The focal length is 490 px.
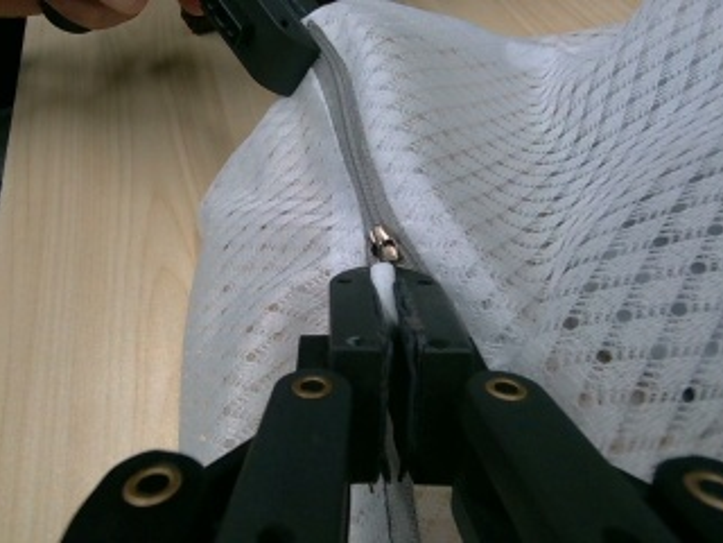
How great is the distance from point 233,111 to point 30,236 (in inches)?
4.08

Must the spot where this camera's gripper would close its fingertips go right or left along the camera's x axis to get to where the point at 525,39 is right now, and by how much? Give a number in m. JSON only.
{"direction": "right", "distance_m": 0.076}

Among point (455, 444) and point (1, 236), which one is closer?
point (455, 444)

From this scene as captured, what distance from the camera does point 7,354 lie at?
0.160 metres

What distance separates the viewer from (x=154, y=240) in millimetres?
185

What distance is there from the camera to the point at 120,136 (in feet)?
0.736

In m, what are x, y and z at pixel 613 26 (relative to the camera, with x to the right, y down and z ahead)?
(0.120, -0.118, 0.242)

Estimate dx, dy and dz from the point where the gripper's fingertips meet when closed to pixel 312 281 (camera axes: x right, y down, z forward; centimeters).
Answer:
(-1.3, -0.6, 0.3)

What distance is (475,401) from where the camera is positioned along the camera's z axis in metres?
0.067

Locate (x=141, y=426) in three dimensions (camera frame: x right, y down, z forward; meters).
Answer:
(-0.066, 0.047, 0.143)

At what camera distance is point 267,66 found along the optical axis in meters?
0.143

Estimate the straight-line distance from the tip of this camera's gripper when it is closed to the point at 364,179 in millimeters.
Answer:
31

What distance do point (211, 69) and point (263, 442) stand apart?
0.787 feet

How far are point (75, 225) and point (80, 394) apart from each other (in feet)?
0.253

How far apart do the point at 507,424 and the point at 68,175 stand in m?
0.220

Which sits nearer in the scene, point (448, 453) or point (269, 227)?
point (448, 453)

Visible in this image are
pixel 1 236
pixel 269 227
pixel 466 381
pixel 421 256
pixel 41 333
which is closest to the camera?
pixel 466 381

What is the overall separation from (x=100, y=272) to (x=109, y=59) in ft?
0.499

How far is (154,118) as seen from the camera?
23.0cm

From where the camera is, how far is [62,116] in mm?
237

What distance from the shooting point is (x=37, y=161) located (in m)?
0.218

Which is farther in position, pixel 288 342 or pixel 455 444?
pixel 288 342

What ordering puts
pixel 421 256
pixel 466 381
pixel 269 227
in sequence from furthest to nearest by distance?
pixel 269 227, pixel 421 256, pixel 466 381

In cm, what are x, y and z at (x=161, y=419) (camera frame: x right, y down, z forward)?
(-6.0, 4.5, 14.4)

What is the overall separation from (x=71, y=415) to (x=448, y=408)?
0.128m

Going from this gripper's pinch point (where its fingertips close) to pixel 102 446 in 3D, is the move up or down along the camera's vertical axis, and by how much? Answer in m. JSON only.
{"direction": "down", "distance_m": 0.043}

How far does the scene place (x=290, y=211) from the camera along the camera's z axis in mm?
133
